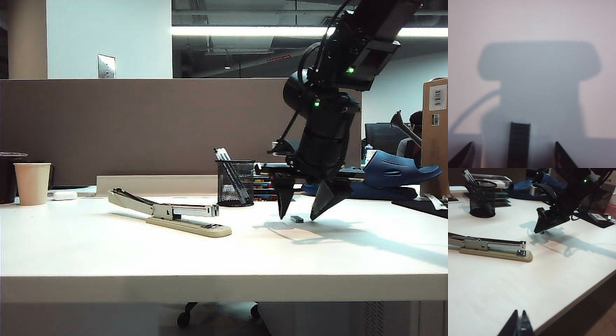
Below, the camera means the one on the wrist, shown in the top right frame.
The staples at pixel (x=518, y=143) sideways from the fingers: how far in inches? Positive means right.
+0.1
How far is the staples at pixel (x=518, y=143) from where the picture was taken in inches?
3.9
